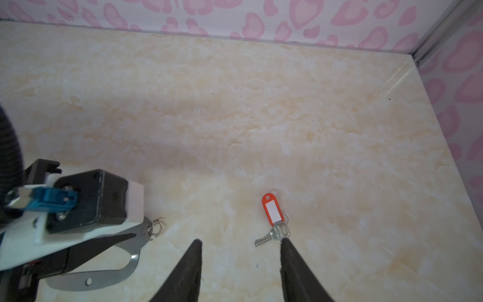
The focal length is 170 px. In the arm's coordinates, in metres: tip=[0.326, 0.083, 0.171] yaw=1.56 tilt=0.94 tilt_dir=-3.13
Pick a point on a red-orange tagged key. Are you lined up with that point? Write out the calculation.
Red-orange tagged key: at (273, 217)
Spot straight below the gripper: (242, 245)
Error right in the image ≈ 0.047 m
Error up in the image ≈ 0.035 m
Image right, in the arm's axes = (cos(yaw), sin(yaw)) = (cos(1.56), sin(1.56)) = (0.011, 1.000)
Image up, in the arm's axes = (-sin(yaw), cos(yaw)) = (-1.000, 0.011)
Move = error right × image right + error up × image up = 0.047 × (0.011, 1.000) + 0.035 × (-1.000, 0.011) = (-0.034, 0.047) m
Goal = tip + move = (0.326, 0.083) + (-0.034, 0.047) = (0.292, 0.130) m
Distance to move = √((-0.034)² + 0.047²) = 0.058 m
Lined up (within 0.02 m)? 0.058 ≥ 0.02, so no
